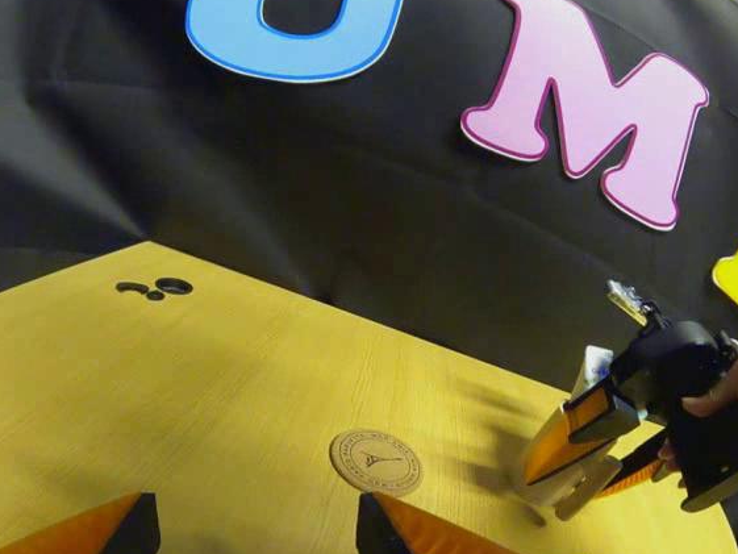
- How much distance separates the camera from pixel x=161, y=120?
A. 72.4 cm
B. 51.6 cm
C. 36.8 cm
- B
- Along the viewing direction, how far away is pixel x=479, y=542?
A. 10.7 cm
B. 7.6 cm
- A
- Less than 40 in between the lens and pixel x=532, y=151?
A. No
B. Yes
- B
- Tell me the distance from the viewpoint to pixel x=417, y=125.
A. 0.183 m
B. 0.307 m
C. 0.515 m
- C
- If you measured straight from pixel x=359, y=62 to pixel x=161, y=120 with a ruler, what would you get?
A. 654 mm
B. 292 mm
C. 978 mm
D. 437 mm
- B
